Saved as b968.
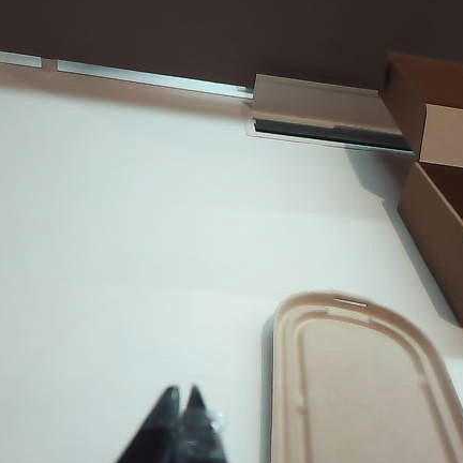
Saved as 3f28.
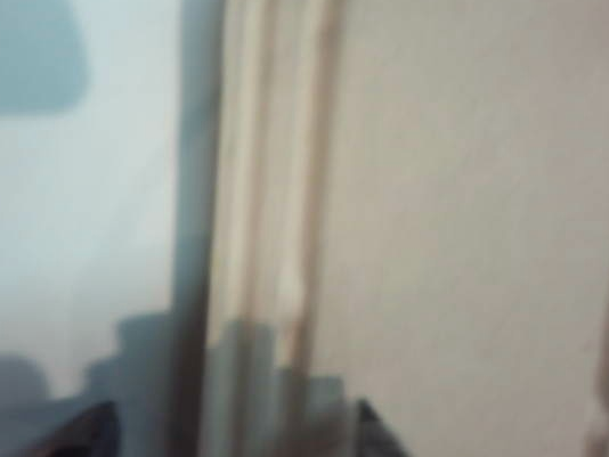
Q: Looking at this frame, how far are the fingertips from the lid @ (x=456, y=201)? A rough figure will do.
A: 7 cm
